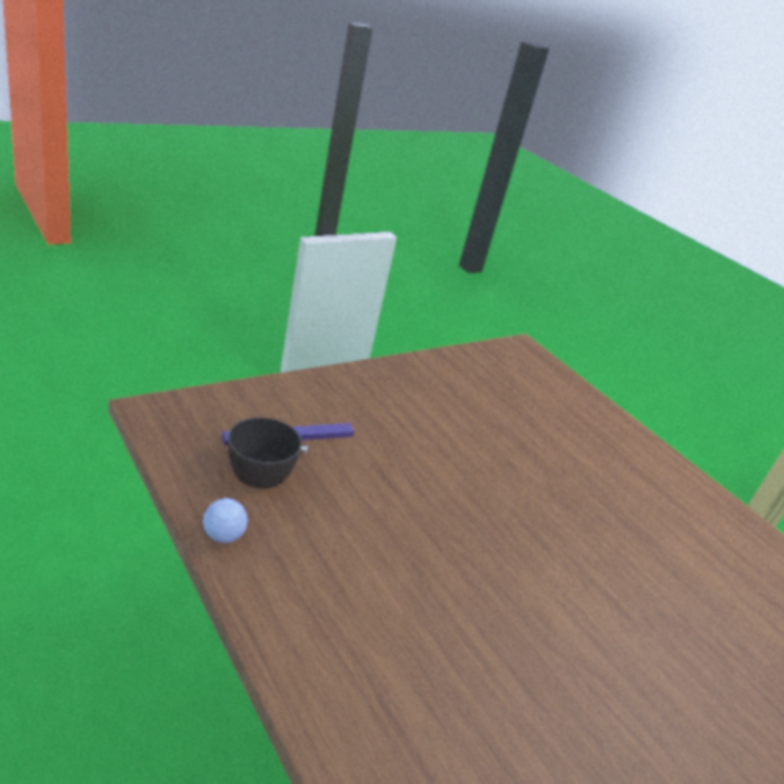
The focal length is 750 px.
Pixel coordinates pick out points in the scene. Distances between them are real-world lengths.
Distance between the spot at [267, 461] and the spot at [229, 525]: 193 millimetres
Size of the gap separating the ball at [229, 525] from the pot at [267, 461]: 68 millimetres
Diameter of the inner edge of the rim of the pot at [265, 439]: 103 millimetres
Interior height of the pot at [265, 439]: 56 millimetres
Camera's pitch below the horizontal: 33 degrees
